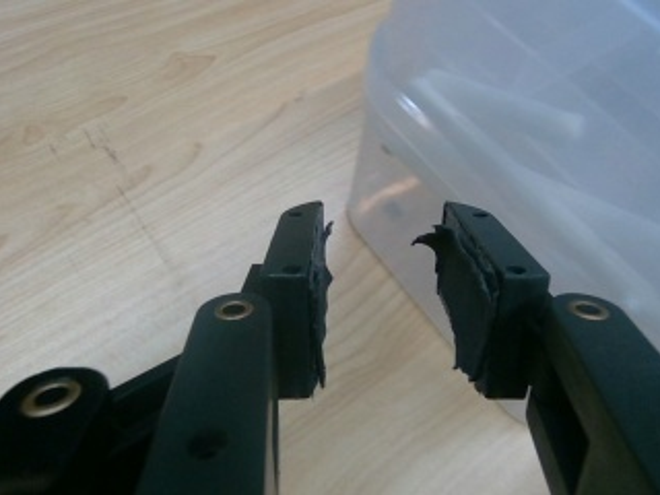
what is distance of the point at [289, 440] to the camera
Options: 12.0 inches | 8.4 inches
8.4 inches
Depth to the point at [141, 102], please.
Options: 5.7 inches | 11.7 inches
11.7 inches
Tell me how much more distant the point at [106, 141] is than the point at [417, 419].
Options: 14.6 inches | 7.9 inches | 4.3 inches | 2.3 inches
2.3 inches
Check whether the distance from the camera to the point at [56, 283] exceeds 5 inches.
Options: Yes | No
Yes
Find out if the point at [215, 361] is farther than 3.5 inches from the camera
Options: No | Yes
No
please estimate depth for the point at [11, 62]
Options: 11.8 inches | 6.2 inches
11.8 inches
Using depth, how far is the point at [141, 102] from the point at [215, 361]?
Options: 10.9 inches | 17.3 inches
10.9 inches
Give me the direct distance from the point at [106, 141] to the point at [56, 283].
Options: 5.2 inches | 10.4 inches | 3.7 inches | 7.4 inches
3.7 inches
